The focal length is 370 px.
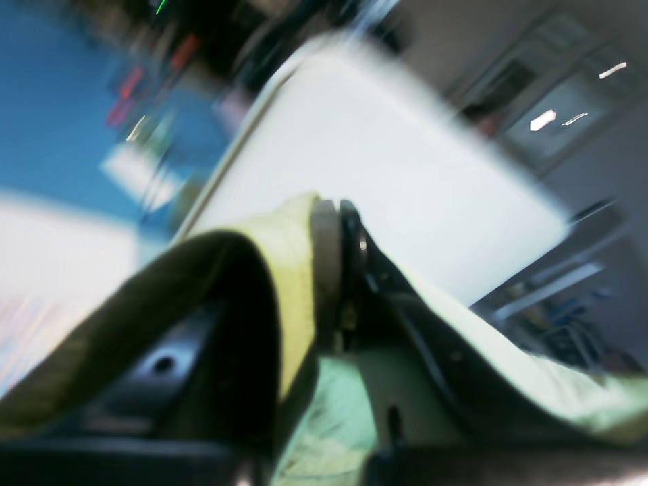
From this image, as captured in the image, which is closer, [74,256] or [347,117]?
[347,117]

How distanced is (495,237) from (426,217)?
119 millimetres

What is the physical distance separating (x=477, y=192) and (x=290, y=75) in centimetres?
28.1

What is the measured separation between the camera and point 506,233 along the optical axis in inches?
21.22

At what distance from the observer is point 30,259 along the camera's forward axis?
493mm

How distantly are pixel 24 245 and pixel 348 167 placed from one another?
45.7cm

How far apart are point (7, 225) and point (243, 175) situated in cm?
35.7

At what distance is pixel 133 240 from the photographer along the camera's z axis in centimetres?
62.3

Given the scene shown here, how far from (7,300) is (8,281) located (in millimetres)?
30

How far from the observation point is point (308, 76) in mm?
379

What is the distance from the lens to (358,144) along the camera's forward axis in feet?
1.401

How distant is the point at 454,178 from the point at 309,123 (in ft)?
0.654

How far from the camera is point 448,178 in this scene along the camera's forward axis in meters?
0.468

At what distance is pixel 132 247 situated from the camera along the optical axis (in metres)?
0.610

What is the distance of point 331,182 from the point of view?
45.2 centimetres

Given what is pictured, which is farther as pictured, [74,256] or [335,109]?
[74,256]

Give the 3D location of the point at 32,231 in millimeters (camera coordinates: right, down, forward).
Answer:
(-418, -16, 519)

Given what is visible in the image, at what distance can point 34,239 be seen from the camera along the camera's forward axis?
516 mm

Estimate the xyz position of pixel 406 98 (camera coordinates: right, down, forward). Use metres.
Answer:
(0.090, -0.159, 0.406)

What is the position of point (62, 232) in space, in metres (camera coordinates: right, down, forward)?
(-0.394, -0.016, 0.547)
